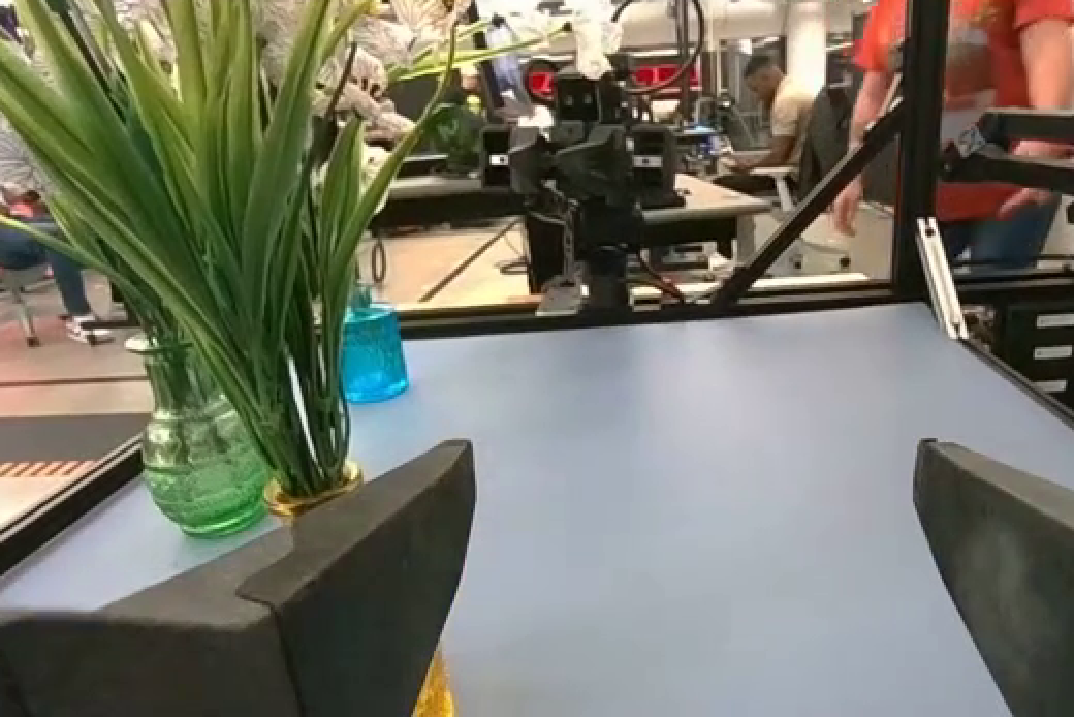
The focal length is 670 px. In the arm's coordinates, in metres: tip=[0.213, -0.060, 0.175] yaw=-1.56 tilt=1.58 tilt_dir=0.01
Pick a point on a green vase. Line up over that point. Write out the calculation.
Green vase: pixel (207, 476)
Where the gripper would land: below the image
Offset right in the image ≈ -0.286 m
Offset up in the image ≈ 0.272 m
Image right, in the arm's axes = (cos(yaw), sin(yaw)) = (cos(-1.56), sin(-1.56)) = (0.011, -1.000)
Image up, in the arm's axes = (-sin(yaw), cos(yaw)) = (1.000, 0.011)
Move = offset right × image right + offset up × image up = -0.286 × (0.011, -1.000) + 0.272 × (1.000, 0.011) = (0.269, 0.289) m
Target = tip + move = (0.213, -0.060) + (0.269, 0.289) = (0.482, 0.229) m
Length of the move = √(0.269² + 0.289²) = 0.395 m
Lined up before the move (within 0.02 m)? 0.395 ≥ 0.02, so no
